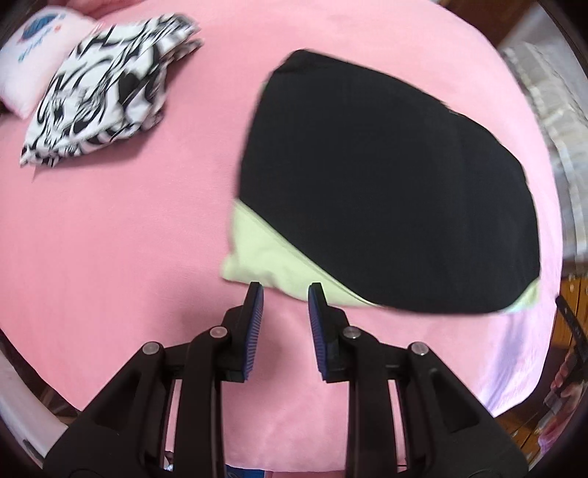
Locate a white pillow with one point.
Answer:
[32, 59]

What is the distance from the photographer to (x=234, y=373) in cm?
6.7

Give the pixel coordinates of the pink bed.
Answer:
(111,239)

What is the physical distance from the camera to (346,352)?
76 millimetres

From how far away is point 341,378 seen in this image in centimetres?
7.0

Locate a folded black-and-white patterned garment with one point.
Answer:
[103,88]
